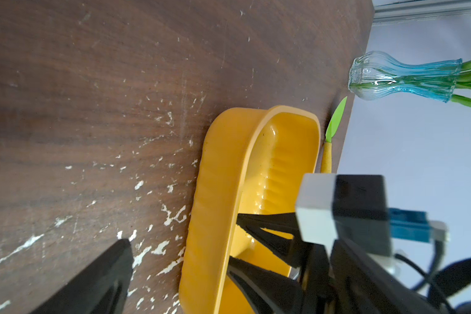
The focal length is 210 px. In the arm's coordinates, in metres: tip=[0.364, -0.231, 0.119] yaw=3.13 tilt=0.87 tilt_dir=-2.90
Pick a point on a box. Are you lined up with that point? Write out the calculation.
Box: at (220, 190)
Spot straight below the gripper: (128, 176)
Gap right in the picture ≈ 0.052 m
Gap up in the picture ≈ -0.015 m
Picture right, in the arm's axes = (cos(yaw), sin(yaw)) = (cos(3.13), sin(3.13)) = (-1.000, 0.012)
Picture up, in the arm's axes = (-sin(yaw), cos(yaw)) = (-0.012, -1.000)
Move = gap right × picture right + gap up × picture up = 0.052 × (-1.000, 0.012) + (-0.015) × (-0.012, -1.000) = (-0.052, 0.016) m
Goal = tip + move = (0.364, -0.231) + (-0.052, 0.016) = (0.312, -0.215) m
Length of the move = √((-0.052)² + 0.016²) = 0.054 m
Lined up (within 0.02 m)? 0.054 ≥ 0.02, so no
